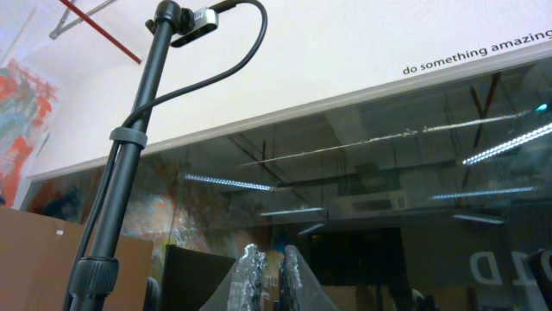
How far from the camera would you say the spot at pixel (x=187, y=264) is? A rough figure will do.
135 centimeters or so.
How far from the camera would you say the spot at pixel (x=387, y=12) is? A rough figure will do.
107 centimeters or so.
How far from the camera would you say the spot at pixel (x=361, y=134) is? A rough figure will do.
212 centimeters or so.
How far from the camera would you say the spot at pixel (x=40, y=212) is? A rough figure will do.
204 centimeters or so.
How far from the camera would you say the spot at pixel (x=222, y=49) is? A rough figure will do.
142 centimeters or so.
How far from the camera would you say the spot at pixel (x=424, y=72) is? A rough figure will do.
94 centimeters or so.
